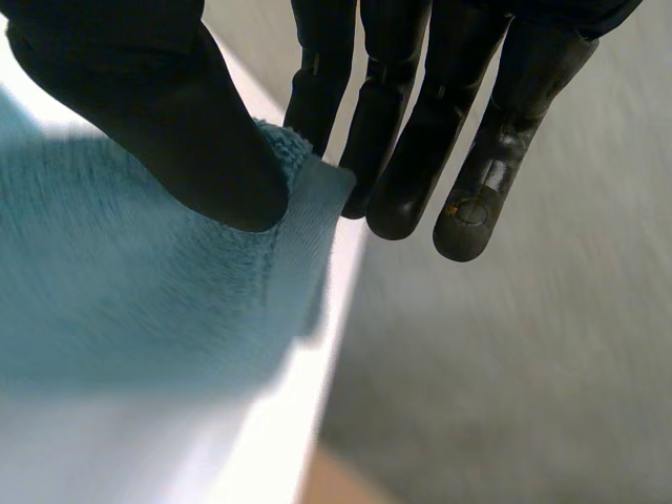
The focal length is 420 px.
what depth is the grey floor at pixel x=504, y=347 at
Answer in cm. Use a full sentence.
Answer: The grey floor at pixel x=504, y=347 sits 75.1 cm from the camera.
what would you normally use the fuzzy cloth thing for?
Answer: it's normally used for drying or wiping things.
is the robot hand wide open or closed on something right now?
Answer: it looks mostly closed, with the thumb and fingers around the edge of the cloth.
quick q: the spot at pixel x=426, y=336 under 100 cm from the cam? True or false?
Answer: True.
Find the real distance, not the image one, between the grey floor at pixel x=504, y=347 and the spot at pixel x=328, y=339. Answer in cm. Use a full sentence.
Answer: The estimated distance from the spot at pixel x=328, y=339 to the grey floor at pixel x=504, y=347 is 49.4 cm.
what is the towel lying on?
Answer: the towel is lying on a white surface, near its edge.
